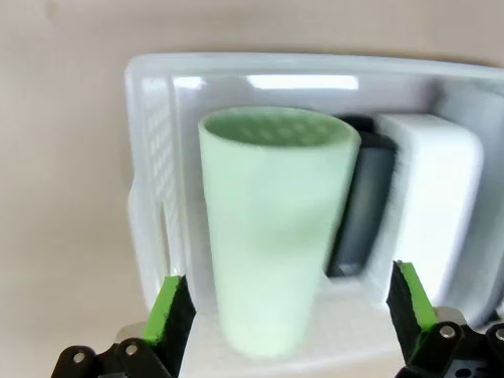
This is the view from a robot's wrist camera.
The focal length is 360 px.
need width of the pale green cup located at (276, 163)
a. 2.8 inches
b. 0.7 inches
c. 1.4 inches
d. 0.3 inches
a
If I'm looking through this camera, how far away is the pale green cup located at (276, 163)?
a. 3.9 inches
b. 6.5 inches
b
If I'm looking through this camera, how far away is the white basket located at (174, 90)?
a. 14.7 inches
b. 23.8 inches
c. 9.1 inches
c
